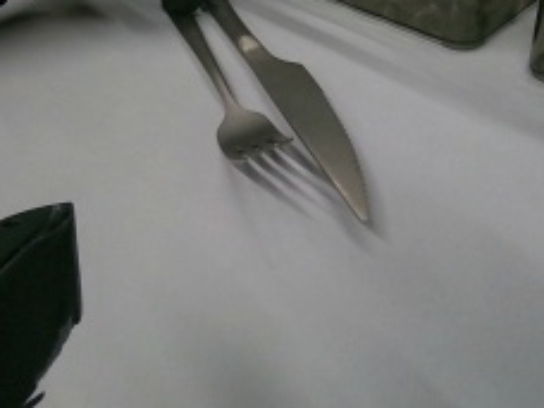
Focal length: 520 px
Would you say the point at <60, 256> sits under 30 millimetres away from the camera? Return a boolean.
False
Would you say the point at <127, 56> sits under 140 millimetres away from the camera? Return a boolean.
False
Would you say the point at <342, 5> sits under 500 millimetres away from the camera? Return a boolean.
True
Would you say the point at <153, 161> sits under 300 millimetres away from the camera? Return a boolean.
True
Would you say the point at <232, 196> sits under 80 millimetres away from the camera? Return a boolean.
False
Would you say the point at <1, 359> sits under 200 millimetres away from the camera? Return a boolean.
True
